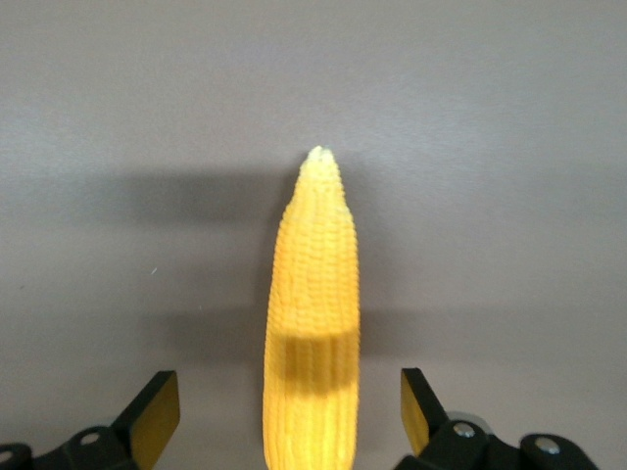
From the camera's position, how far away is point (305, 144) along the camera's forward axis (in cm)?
20.0

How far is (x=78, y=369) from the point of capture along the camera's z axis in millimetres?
225

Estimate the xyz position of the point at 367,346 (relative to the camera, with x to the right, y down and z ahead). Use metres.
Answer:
(0.030, 0.063, 0.219)

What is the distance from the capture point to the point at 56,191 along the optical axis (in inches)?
8.15

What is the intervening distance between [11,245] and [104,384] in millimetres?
97

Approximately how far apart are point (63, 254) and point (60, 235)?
11mm

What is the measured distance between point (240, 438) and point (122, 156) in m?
0.179

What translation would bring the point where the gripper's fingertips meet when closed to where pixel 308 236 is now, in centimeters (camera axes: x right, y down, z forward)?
(0.7, -6.0, 0.6)

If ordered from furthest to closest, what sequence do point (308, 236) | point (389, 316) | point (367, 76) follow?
point (389, 316), point (367, 76), point (308, 236)

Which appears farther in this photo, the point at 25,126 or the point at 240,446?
the point at 240,446

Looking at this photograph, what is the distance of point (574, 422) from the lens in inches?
8.84

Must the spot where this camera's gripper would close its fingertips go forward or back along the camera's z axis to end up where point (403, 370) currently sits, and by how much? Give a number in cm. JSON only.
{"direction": "back", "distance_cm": 1.9}

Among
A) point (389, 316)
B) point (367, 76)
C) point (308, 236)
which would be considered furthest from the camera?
point (389, 316)

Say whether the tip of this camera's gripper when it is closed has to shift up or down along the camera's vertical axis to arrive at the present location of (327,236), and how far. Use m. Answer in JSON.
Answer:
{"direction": "up", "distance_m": 0.060}

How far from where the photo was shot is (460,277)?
8.30 inches

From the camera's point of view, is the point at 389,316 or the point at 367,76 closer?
the point at 367,76

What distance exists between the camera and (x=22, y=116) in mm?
200

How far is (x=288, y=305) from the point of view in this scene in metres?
0.173

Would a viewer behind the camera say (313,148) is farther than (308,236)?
Yes

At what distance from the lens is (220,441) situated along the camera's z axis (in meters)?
0.232

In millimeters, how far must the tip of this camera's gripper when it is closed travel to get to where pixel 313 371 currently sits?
14

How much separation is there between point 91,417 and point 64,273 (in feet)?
0.301

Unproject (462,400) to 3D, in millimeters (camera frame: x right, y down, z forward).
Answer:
(87, 98, 224)

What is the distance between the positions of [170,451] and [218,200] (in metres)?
0.161

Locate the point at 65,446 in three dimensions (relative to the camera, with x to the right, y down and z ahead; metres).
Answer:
(-0.067, 0.056, 0.101)

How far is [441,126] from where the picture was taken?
197mm

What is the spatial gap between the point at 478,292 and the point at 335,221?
9.9 centimetres
